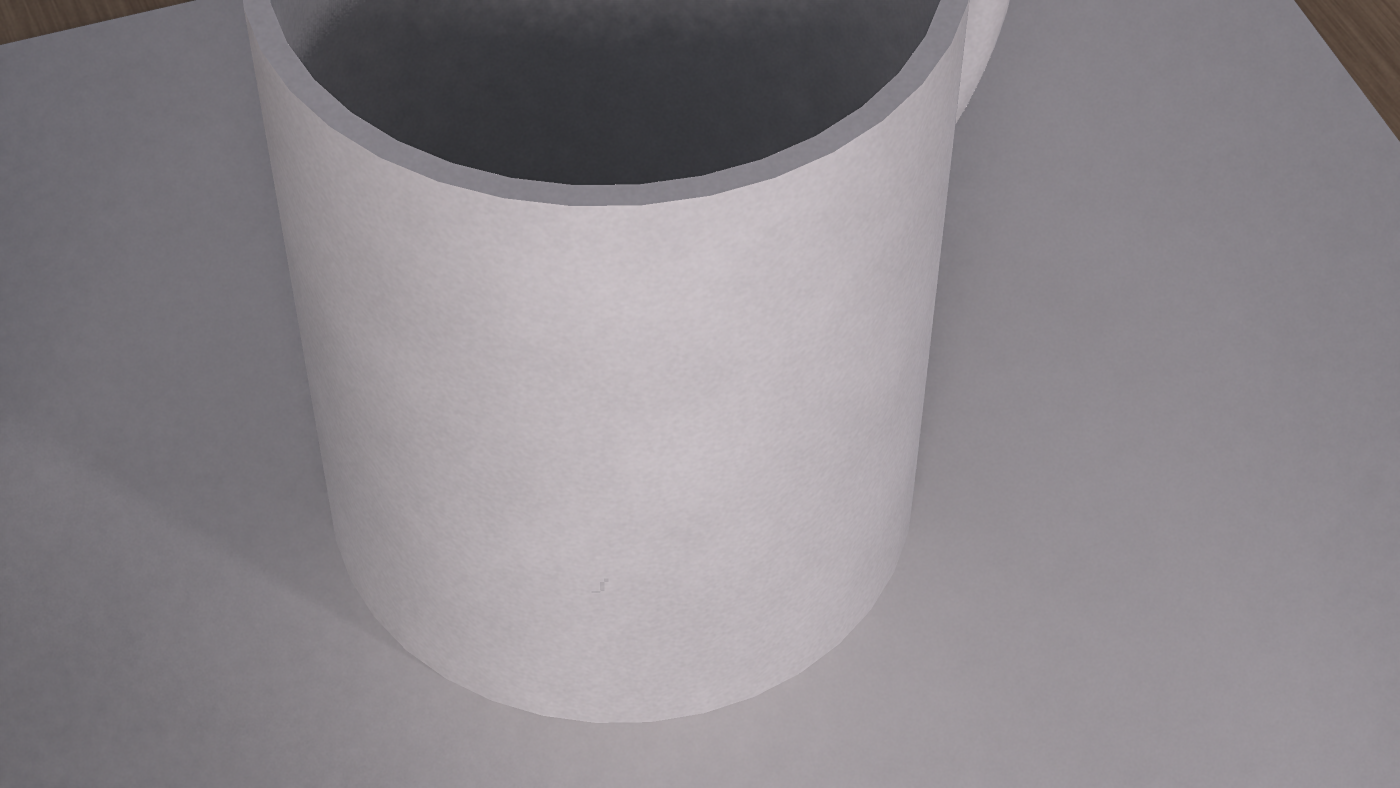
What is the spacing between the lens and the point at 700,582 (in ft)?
1.057

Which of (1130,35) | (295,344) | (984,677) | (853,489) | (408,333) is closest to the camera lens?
(408,333)

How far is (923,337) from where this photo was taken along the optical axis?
0.326 m

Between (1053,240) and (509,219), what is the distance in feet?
0.489

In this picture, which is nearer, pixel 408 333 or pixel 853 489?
pixel 408 333

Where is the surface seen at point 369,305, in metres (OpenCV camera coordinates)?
(-0.037, -0.010, 0.295)

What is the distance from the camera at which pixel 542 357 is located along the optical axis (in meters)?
0.288

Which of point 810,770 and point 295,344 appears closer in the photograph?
point 810,770

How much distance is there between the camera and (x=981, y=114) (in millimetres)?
418

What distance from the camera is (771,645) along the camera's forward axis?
0.340m

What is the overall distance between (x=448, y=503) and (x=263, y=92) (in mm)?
56

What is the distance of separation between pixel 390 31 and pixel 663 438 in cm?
7.5

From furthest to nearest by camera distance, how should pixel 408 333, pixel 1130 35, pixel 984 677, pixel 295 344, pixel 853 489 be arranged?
pixel 1130 35 > pixel 295 344 > pixel 984 677 > pixel 853 489 > pixel 408 333

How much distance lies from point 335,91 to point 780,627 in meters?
0.090

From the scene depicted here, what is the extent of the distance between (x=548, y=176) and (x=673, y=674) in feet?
0.264

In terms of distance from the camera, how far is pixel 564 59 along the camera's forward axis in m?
0.360

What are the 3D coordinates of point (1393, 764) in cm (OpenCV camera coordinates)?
(9.1, 4.9, 34.1)

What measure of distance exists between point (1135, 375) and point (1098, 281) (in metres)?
0.019

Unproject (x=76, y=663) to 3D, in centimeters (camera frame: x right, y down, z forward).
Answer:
(-8.4, 3.6, 35.0)

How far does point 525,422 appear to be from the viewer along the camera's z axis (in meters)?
0.297

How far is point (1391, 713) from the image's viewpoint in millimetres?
346

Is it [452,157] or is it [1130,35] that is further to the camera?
[1130,35]

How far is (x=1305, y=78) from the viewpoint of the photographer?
16.67 inches
